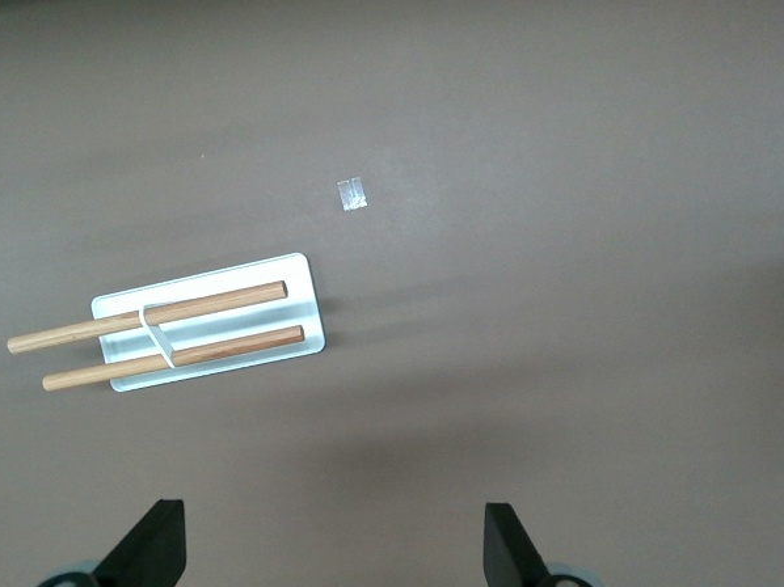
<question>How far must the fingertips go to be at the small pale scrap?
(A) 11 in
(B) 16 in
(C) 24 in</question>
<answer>(B) 16 in</answer>
